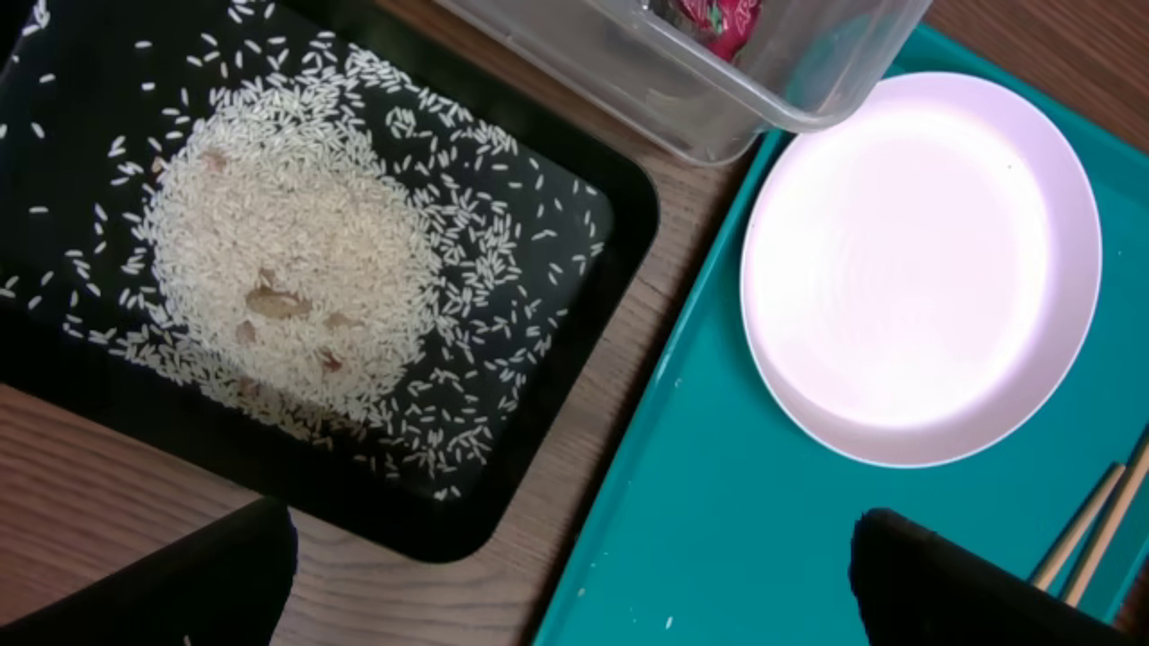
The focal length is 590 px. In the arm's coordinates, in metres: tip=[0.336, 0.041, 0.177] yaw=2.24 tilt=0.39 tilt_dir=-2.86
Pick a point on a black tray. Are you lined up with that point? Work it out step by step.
Black tray: pixel (58, 368)
Spot straight below the gripper: (515, 358)
Offset right in the picture ≈ -0.190 m
Offset up in the picture ≈ 0.000 m
Picture right, in the arm's axes = (cos(yaw), sin(yaw)) = (cos(2.24), sin(2.24)) = (-0.620, 0.784)
Picture up, in the arm's axes = (-sin(yaw), cos(yaw)) = (-0.784, -0.620)
Move = offset right × picture right + offset up × picture up = -0.190 × (-0.620, 0.784) + 0.000 × (-0.784, -0.620) = (0.118, -0.149) m
Target = tip + move = (0.336, 0.041) + (0.118, -0.149) = (0.454, -0.108) m
Length of the move = √(0.118² + (-0.149)²) = 0.190 m
Lined up (within 0.02 m)? 0.190 ≥ 0.02, so no
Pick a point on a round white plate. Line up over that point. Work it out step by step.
Round white plate: pixel (923, 248)
Spot straight below the gripper: (515, 358)
Offset right in the picture ≈ 0.204 m
Offset up in the picture ≈ 0.054 m
Picture right, in the arm's axes = (cos(yaw), sin(yaw)) = (cos(2.24), sin(2.24)) = (-0.620, 0.784)
Picture up, in the arm's axes = (-sin(yaw), cos(yaw)) = (-0.784, -0.620)
Move = offset right × picture right + offset up × picture up = 0.204 × (-0.620, 0.784) + 0.054 × (-0.784, -0.620) = (-0.169, 0.126) m
Target = tip + move = (0.336, 0.041) + (-0.169, 0.126) = (0.167, 0.167) m
Length of the move = √((-0.169)² + 0.126²) = 0.211 m
Lined up to begin with (within 0.02 m)? 0.211 ≥ 0.02, so no
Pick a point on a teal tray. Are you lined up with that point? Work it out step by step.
Teal tray: pixel (708, 564)
Spot straight below the gripper: (515, 358)
Offset right in the picture ≈ 0.100 m
Offset up in the picture ≈ -0.109 m
Picture right, in the arm's axes = (cos(yaw), sin(yaw)) = (cos(2.24), sin(2.24)) = (-0.620, 0.784)
Picture up, in the arm's axes = (-sin(yaw), cos(yaw)) = (-0.784, -0.620)
Move = offset right × picture right + offset up × picture up = 0.100 × (-0.620, 0.784) + (-0.109) × (-0.784, -0.620) = (0.023, 0.146) m
Target = tip + move = (0.336, 0.041) + (0.023, 0.146) = (0.359, 0.187) m
Length of the move = √(0.023² + 0.146²) = 0.148 m
Lined up (within 0.02 m)? 0.148 ≥ 0.02, so no
